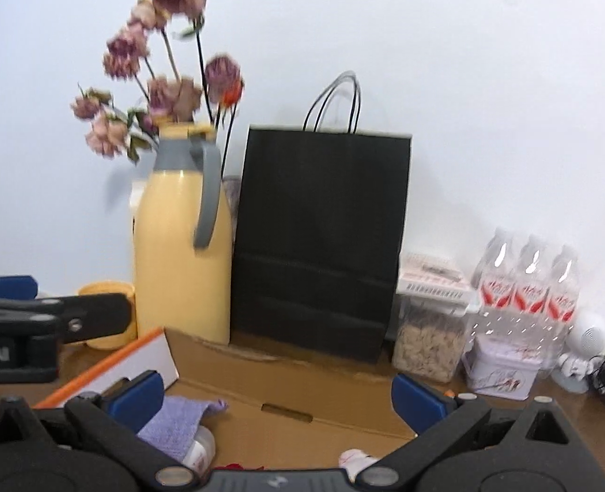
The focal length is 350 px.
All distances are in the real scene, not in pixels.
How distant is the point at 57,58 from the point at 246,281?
998 millimetres

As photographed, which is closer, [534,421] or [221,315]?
[534,421]

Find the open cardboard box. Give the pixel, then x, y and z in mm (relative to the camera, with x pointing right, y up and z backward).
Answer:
[287, 404], at (-15, -173, -358)

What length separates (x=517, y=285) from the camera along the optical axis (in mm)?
479

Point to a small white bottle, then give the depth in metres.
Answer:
[200, 451], 0.234 metres

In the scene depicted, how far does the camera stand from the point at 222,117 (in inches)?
16.07

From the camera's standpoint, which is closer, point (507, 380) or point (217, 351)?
point (217, 351)

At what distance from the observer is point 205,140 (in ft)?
1.376

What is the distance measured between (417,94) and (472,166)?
149 millimetres

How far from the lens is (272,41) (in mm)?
593

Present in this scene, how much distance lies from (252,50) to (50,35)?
858 mm

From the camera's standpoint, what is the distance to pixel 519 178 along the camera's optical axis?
1.617 feet

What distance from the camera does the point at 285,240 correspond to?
0.529 meters

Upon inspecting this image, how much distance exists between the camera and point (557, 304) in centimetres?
44.7

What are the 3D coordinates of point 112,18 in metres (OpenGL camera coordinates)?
(-0.499, 0.654, -0.710)

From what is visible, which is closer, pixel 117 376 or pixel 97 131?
pixel 117 376

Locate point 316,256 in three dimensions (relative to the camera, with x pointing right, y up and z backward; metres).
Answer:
(0.021, -0.015, -0.513)

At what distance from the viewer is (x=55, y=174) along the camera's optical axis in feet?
2.801

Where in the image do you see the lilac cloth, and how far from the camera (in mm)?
(179, 422), 249 mm

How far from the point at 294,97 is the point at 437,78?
0.255m
